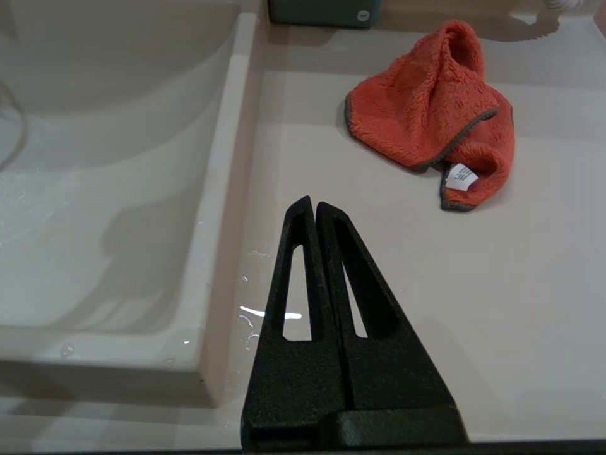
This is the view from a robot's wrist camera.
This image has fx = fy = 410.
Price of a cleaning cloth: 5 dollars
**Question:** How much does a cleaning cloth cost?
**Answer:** A cleaning cloth costs 5 dollars.

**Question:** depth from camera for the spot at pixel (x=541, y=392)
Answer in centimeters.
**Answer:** That's 22.6 centimeters.

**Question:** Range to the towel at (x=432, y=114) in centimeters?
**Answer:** Depth: 29.7 centimeters.

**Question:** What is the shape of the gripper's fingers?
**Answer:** Long and tapered to a point

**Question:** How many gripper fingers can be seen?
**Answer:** Two gripper fingers can be seen.

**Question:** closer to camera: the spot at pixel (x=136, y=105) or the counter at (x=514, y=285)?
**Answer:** That would be the counter at (x=514, y=285).

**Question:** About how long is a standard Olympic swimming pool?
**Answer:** An Olympic swimming pool is 50 metres long.

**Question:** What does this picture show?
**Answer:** A black gripper is held over a pale counter beside a white basin, with a crumpled red cloth lying further back.

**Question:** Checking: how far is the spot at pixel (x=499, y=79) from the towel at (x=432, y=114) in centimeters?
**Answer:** Straight line: 12.4 centimeters.

